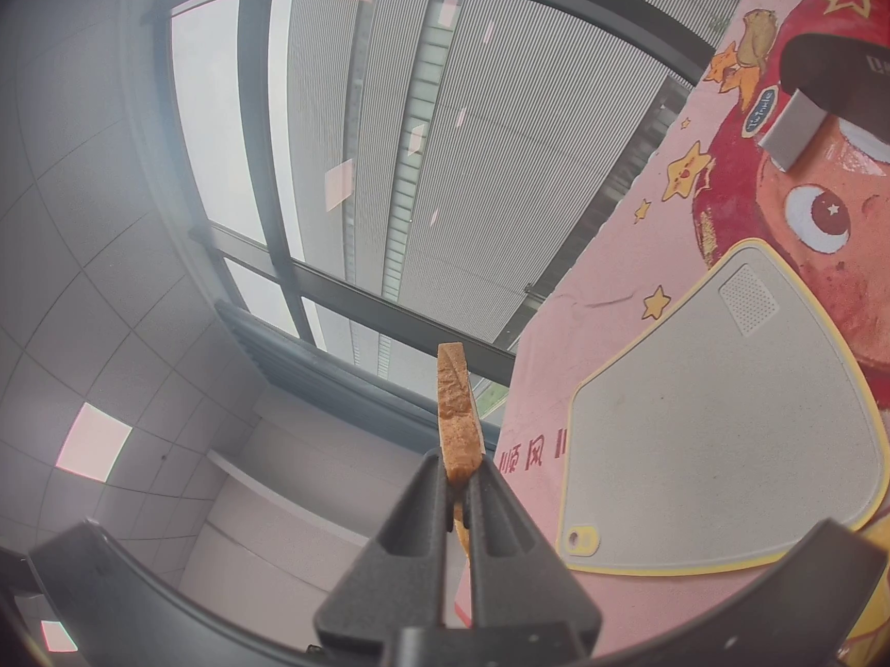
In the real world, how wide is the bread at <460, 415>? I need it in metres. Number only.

0.014

